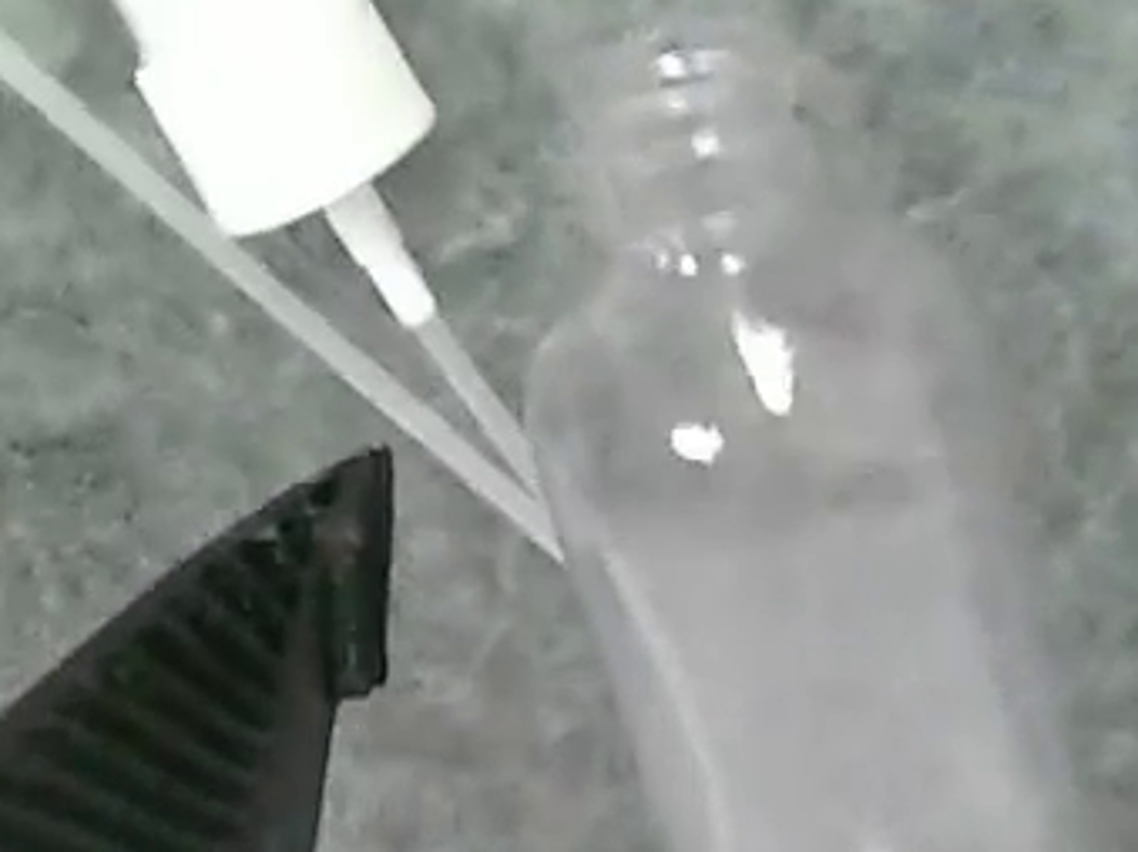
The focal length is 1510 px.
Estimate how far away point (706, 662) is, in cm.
17.9
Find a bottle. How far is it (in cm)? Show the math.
Position in the image: (767, 427)
Edge pixels: (594, 628), (1027, 517)
Size in pixels = √((1027 − 594)² + (628 − 517)²) = 447 px
Actual size ≈ 5.2 cm
Distance from the camera = focal length × actual size ÷ size in pixels = 1510 × 5.2 ÷ 447 = 17.6 cm
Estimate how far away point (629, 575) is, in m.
0.177
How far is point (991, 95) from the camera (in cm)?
14.7
